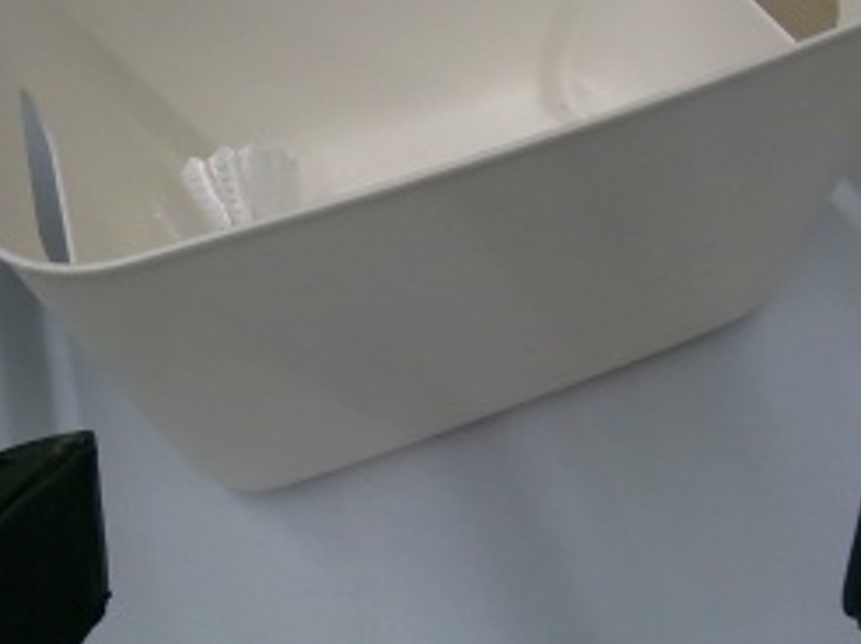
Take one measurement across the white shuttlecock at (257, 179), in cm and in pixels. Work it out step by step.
Actual span ~ 5.0 cm
Edges: (192, 198), (296, 168)
Span in pixels = sqrt((296 - 192)**2 + (198 - 168)**2) = 108 px
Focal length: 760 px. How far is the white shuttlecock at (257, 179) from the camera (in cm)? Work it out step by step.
Depth = focal length * actual span / span in pixels = 760 * 5.0 / 108 = 35.2 cm
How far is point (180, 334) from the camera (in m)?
0.184
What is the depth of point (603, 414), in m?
0.295
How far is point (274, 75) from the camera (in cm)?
33.7
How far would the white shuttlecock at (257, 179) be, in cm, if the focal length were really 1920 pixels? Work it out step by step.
Depth = focal length * actual span / span in pixels = 1920 * 5.0 / 108 = 88.9 cm
